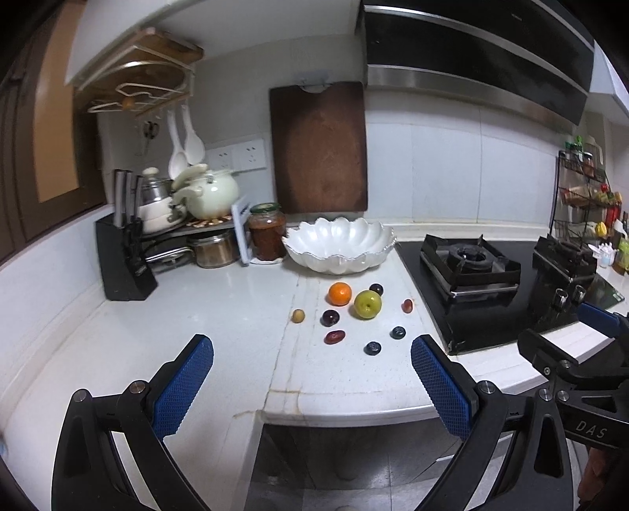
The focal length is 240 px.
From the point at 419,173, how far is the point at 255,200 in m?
0.525

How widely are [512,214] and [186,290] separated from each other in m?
1.109

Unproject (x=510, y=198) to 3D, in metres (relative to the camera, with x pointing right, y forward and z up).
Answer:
(0.727, 0.636, 0.250)

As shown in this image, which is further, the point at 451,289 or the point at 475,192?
the point at 475,192

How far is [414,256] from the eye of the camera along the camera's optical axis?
602 millimetres

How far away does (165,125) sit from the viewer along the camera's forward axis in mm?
540

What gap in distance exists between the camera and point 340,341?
369mm

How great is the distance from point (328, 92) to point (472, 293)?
62.6 centimetres

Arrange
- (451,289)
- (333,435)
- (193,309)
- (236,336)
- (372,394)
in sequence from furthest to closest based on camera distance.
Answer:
1. (193,309)
2. (451,289)
3. (236,336)
4. (333,435)
5. (372,394)

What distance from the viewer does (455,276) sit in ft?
1.361

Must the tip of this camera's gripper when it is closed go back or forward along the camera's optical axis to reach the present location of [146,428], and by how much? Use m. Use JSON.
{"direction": "back", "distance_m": 0.084}

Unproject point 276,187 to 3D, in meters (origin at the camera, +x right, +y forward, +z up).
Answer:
(-0.104, 0.685, 0.236)

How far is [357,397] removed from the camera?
0.272 metres

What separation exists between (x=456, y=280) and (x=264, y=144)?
627 millimetres

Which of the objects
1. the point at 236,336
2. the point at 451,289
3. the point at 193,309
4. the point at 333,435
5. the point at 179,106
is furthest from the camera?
the point at 179,106

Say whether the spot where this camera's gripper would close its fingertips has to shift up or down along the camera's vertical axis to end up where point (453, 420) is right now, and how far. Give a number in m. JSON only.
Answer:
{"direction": "down", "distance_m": 0.021}

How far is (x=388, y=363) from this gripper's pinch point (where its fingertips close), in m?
0.240

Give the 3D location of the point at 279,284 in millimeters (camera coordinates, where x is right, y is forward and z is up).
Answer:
(-73, 543, -40)

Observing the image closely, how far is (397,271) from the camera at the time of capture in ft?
1.802

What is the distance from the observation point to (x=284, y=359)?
34.4 centimetres

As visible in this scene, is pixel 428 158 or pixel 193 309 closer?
pixel 193 309

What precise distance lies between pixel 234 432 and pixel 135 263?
49.4 centimetres

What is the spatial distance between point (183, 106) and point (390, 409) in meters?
0.823

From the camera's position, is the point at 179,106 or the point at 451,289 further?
the point at 179,106

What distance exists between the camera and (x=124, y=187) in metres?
0.400

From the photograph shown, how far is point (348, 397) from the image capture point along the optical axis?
0.274 m

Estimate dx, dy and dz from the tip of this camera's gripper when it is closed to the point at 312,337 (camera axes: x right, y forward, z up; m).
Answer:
(0.002, 0.254, -0.080)
